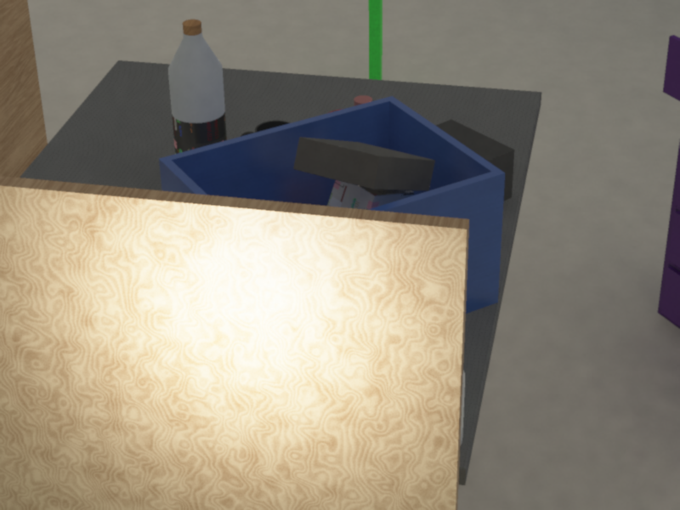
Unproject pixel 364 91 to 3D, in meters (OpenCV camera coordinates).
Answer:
(0.047, -0.320, 2.718)

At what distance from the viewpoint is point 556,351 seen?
10.226 ft

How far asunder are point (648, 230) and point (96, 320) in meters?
2.312

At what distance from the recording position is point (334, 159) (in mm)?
1929

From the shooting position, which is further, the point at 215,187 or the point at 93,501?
the point at 215,187

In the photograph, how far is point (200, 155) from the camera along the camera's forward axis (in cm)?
203.4

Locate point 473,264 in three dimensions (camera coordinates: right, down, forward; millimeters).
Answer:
(193, 14, 2015)

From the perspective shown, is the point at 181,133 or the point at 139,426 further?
the point at 181,133

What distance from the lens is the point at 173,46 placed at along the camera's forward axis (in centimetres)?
461.6

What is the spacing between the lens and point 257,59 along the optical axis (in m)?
4.518

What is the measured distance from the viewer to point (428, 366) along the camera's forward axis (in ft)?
4.750

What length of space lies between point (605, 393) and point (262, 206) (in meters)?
1.749

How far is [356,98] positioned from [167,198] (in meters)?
0.903

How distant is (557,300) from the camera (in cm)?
329.2

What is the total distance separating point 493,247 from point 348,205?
0.220m

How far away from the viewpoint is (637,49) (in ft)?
14.894

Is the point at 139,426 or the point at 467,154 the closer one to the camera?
the point at 139,426
